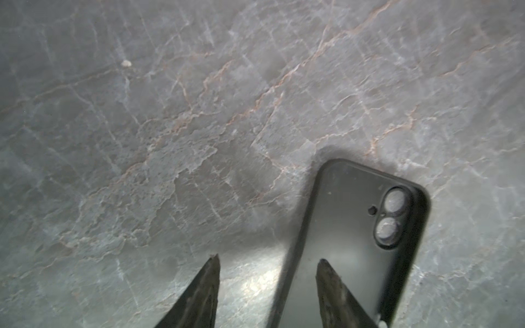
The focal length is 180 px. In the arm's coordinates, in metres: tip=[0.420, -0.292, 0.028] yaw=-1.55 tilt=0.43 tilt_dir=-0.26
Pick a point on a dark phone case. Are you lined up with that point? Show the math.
Dark phone case: at (350, 187)
Spot straight below the gripper: (262, 245)
Gap right in the picture ≈ 0.059 m
Gap up in the picture ≈ 0.034 m
Picture right, in the arm's axes = (cos(yaw), sin(yaw)) = (cos(-1.55), sin(-1.55)) = (0.021, -1.000)
Picture up, in the arm's axes = (-sin(yaw), cos(yaw)) = (1.000, 0.021)
Move = gap right × picture right + gap up × picture up = 0.059 × (0.021, -1.000) + 0.034 × (1.000, 0.021) = (0.035, -0.058) m
New position = tip + move = (0.420, -0.292) + (0.035, -0.058) = (0.455, -0.350) m
Length of the move = √(0.035² + (-0.058)²) = 0.068 m
Lined up (within 0.02 m)? 0.068 ≥ 0.02, so no
